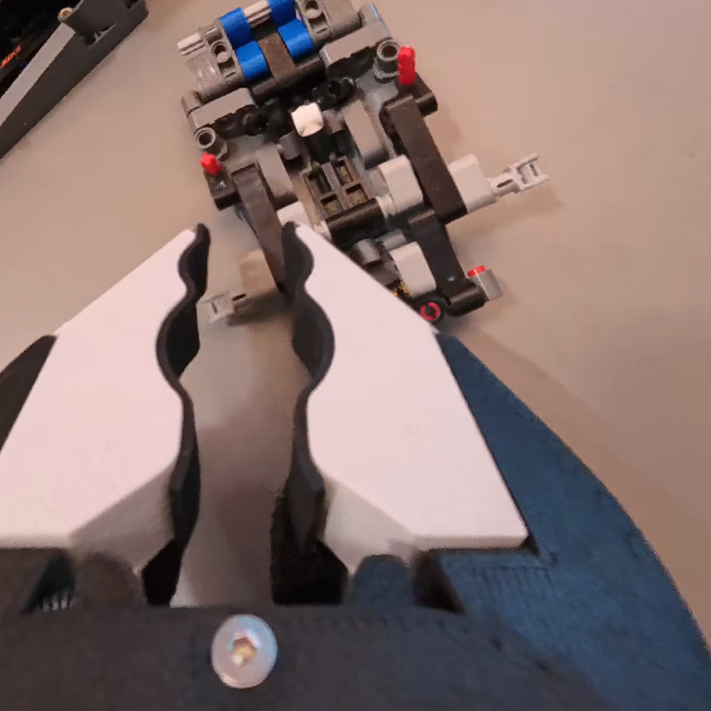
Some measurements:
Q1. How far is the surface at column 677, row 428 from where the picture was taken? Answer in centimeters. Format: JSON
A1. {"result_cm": 17.1}

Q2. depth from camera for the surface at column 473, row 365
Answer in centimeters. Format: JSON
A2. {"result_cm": 9.4}

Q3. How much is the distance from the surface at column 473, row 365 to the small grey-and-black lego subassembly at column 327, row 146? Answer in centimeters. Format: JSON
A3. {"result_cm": 10.0}

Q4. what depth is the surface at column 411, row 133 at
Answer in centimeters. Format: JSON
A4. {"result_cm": 15.5}

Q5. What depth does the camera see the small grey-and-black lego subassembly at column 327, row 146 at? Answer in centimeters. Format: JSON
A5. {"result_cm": 16.2}

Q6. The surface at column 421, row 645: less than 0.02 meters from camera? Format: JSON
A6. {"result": false}

